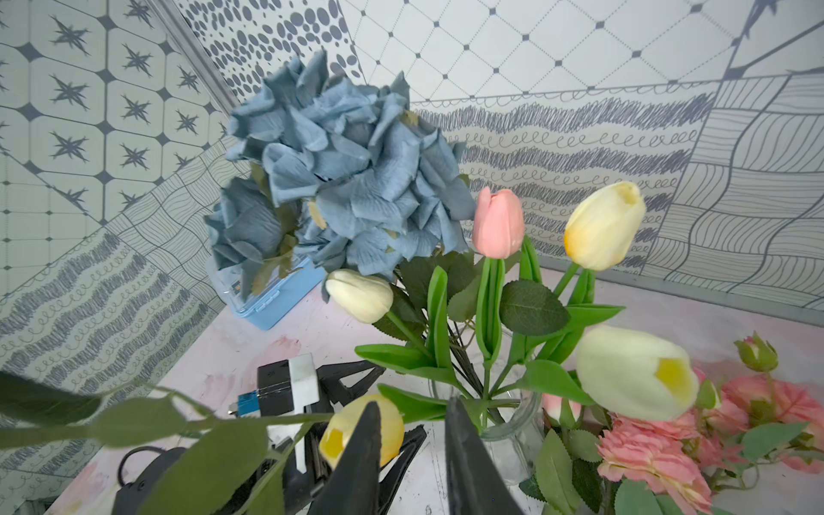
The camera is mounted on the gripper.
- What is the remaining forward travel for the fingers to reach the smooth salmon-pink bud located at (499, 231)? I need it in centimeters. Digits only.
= 10.6
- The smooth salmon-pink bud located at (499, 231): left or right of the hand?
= right
